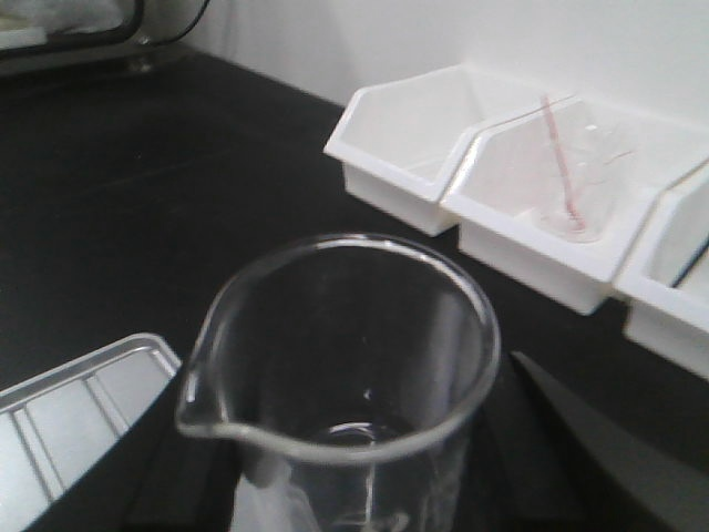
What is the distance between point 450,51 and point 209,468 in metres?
0.70

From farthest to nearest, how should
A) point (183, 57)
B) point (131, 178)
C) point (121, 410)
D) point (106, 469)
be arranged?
1. point (183, 57)
2. point (131, 178)
3. point (121, 410)
4. point (106, 469)

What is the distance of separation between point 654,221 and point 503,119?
0.18m

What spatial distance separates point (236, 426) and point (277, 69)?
3.113 feet

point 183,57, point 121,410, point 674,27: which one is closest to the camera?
point 121,410

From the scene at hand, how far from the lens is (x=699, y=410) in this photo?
0.37 metres

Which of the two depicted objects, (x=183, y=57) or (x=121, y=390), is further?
(x=183, y=57)

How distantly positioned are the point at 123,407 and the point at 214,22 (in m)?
0.89

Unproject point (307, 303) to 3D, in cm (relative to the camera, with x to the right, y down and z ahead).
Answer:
(-1.0, 1.2, 12.0)

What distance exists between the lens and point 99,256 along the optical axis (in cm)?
49.0

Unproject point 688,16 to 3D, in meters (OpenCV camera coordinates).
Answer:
(0.307, -0.213, 0.508)

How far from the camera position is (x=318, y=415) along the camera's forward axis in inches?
5.29

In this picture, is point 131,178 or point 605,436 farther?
point 131,178

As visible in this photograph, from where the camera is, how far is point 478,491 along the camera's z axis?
0.09 metres

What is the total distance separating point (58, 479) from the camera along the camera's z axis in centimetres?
30.5

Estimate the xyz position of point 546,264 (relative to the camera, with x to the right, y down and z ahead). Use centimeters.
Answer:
(15.8, 1.4, 45.3)

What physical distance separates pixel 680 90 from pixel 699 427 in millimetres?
331

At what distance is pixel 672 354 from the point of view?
0.41 metres

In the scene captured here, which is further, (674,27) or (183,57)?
(183,57)

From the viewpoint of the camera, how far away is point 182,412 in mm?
85

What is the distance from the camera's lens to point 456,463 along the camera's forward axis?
0.300ft

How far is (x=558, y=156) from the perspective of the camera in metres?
0.55

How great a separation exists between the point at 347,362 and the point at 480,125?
0.41 metres
